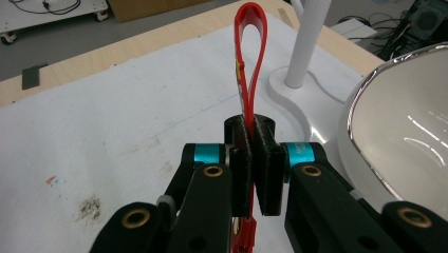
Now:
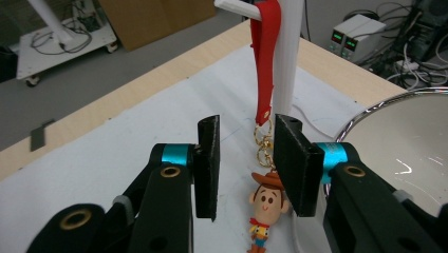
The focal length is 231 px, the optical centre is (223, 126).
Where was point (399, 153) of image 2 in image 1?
[411, 110]
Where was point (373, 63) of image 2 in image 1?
hidden
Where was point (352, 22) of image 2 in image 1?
[346, 25]
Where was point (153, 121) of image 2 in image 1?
[163, 72]
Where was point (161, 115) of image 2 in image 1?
[170, 67]
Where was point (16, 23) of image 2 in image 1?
out of view
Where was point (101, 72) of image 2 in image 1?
[88, 39]
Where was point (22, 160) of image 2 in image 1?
[14, 96]
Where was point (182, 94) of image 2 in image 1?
[193, 50]
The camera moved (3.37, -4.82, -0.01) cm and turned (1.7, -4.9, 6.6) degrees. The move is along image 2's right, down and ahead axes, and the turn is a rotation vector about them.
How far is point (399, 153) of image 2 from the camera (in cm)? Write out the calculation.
In image 1: (411, 110)
Lens distortion: small
Without the rotation = (411, 110) rotated by (-1.7, 4.9, -6.6) degrees = (443, 92)
Disparity in y = 92 - 153 = -61 px
Pixels from centre = 92 - 126 = -34 px
Depth = (focal length * move down - pixels from centre * move ahead) / disparity = (231 * (-4.82) - (-34) * (-0.01)) / (-61) = (-1113.42 - 0.34) / (-61) = -1113.76 / (-61) = 18.3 cm
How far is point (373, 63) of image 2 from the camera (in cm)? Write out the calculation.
In image 1: hidden, so can't triangulate
Estimated depth: about 115.0 cm
